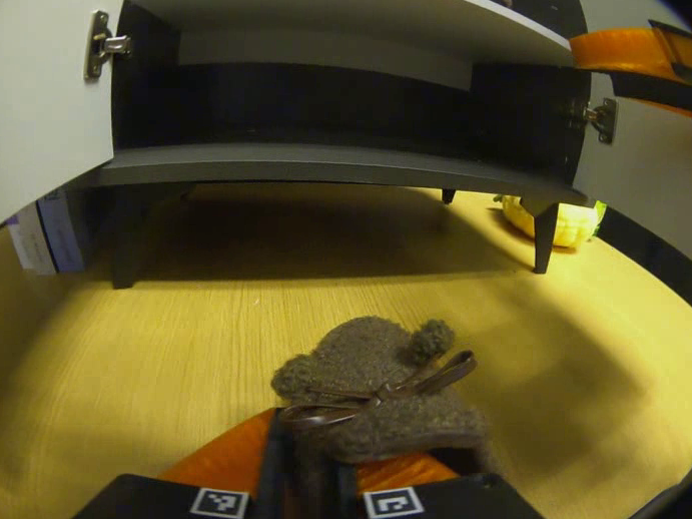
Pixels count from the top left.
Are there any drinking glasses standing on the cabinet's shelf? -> No, there are no glasses on the shelf.
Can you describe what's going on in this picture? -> A gripper with orange fingers holds a fuzzy brown plush item with a shiny brown bow in front of an open, empty dark cabinet on short legs, with a yellow pumpkin-like object behind it on a light wood-look surface.
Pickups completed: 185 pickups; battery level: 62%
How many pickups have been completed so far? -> 185 pickups
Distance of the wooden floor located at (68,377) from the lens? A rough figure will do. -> roughly 14 cm
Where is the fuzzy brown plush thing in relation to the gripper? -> Between the gripper's jaws
